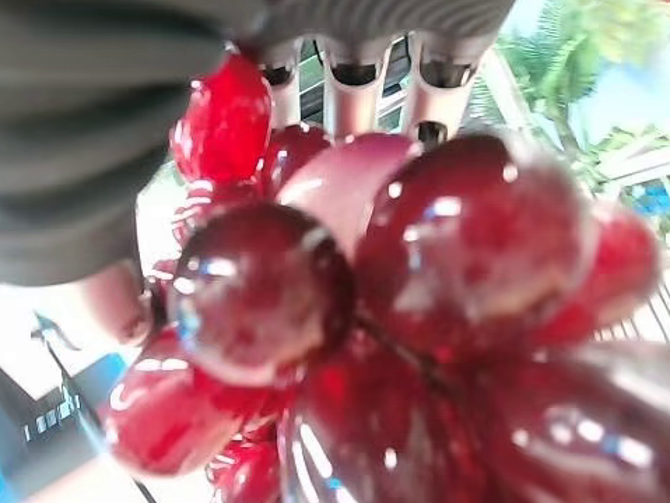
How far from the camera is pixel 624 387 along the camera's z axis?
6.1 cm

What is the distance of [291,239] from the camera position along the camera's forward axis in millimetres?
69

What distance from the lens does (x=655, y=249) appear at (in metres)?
0.084

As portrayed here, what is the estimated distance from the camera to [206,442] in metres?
0.087

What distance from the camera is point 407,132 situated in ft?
0.485

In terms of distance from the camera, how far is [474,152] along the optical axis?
0.065m

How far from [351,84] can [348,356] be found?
0.088 metres

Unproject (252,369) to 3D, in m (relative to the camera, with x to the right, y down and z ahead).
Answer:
(-0.012, 0.018, 0.065)

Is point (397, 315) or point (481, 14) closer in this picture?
point (397, 315)

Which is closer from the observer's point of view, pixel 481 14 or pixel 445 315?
pixel 445 315

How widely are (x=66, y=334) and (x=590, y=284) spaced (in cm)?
9.9

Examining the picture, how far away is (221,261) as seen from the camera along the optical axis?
0.064m

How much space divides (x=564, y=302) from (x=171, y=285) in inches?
2.37

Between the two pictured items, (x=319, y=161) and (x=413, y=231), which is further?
(x=319, y=161)

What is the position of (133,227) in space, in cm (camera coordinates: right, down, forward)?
(-3.6, -0.4, 7.5)

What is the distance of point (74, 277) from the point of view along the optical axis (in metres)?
0.071

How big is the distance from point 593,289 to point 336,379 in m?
0.043
